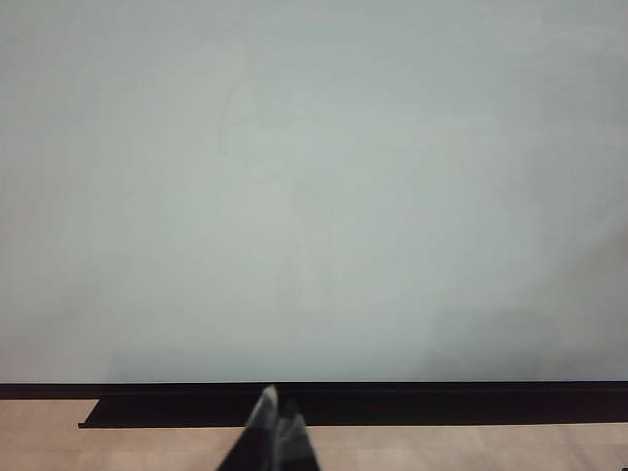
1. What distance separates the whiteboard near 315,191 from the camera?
34.2 cm.
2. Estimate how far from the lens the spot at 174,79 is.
31.7 cm.
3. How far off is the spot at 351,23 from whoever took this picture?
30.4 cm.
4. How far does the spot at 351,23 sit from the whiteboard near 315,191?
11.6 cm.
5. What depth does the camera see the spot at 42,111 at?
32.6 cm.
